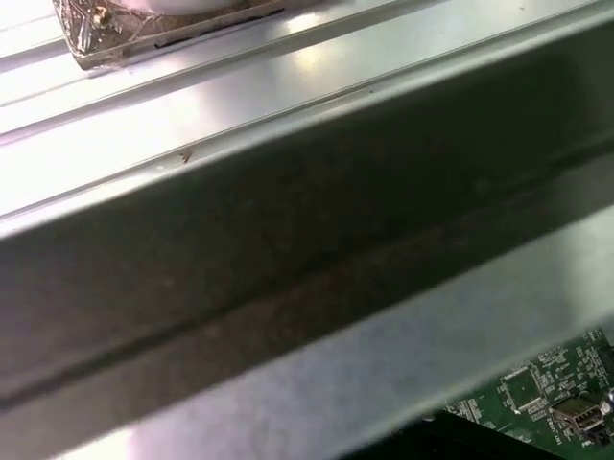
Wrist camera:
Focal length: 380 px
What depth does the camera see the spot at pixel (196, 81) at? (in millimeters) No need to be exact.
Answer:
About 206 mm.
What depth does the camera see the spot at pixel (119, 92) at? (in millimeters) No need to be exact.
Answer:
201 mm, roughly.
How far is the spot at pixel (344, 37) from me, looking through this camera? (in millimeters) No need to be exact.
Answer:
About 217 mm.
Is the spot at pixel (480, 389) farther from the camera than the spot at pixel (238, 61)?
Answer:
No.
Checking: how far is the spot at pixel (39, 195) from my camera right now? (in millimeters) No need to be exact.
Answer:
That's 193 mm.
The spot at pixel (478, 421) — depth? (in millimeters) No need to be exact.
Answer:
Maybe 174 mm.
